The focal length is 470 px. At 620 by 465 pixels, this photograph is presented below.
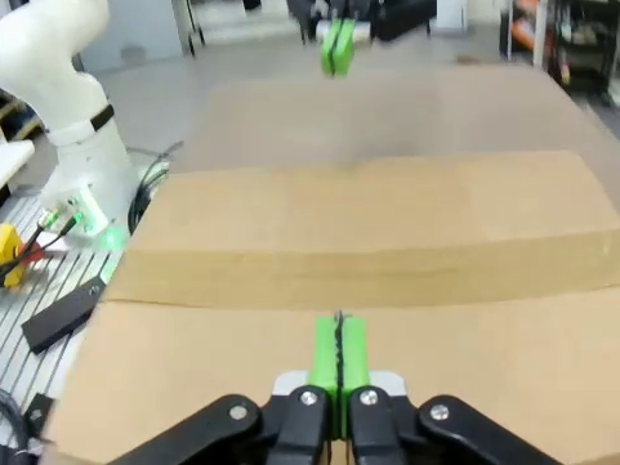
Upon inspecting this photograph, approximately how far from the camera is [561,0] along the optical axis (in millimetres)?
2132

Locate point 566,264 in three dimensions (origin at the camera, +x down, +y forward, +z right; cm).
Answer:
(2.1, 25.0, 15.6)

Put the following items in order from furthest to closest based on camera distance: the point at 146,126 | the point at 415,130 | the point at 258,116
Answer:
the point at 146,126 > the point at 258,116 > the point at 415,130

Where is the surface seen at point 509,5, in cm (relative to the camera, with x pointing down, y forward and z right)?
(-163.2, 282.5, 145.0)

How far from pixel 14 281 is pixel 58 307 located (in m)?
0.145

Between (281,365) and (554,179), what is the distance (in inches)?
9.48

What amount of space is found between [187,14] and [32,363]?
3.998 meters

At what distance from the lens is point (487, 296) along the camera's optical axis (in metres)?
0.242

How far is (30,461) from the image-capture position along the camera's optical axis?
412 mm

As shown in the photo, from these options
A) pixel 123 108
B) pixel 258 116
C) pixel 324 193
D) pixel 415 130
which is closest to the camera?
pixel 324 193

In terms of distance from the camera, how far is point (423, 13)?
31.0 cm

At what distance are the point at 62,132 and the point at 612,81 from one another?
321.6cm

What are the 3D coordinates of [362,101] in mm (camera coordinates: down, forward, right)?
(-199, 673, 80)

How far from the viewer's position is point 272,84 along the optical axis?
30.09 inches

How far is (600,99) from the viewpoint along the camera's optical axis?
245.9 centimetres

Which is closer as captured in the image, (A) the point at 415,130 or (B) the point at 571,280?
(B) the point at 571,280

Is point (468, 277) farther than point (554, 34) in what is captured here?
No

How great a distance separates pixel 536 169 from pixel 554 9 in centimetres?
267.7

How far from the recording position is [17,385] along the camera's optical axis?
0.517 meters

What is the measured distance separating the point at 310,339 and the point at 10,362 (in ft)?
1.790

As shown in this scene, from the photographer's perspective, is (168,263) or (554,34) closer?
(168,263)

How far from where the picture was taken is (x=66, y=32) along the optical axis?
536 mm

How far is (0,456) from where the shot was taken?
41.8 centimetres
